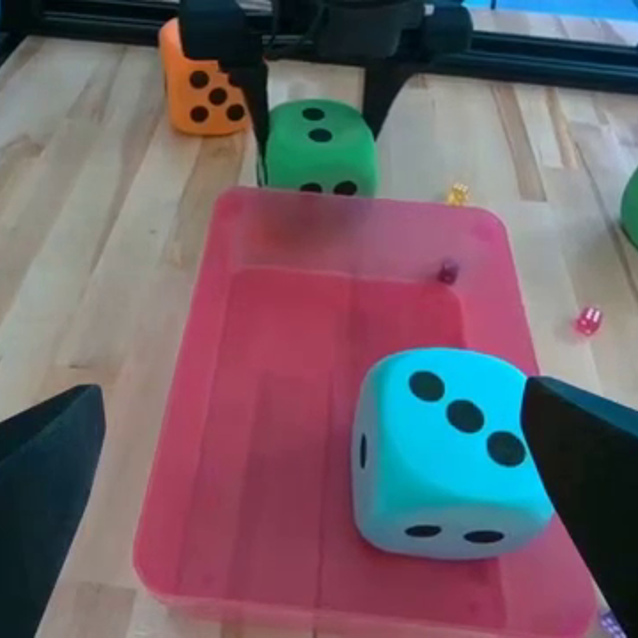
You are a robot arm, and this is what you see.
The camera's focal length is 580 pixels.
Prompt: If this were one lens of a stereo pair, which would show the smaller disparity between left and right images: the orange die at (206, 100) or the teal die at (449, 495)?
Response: the orange die

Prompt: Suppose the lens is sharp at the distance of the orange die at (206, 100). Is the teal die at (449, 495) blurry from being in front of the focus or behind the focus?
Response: in front of the focus

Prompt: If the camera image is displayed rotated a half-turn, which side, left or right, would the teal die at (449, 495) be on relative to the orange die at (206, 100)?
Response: left

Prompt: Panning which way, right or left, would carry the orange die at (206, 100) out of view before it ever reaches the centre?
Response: right

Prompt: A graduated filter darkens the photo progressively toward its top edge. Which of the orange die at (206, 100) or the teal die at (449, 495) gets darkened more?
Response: the orange die

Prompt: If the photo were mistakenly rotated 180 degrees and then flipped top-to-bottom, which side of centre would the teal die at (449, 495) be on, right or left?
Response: left

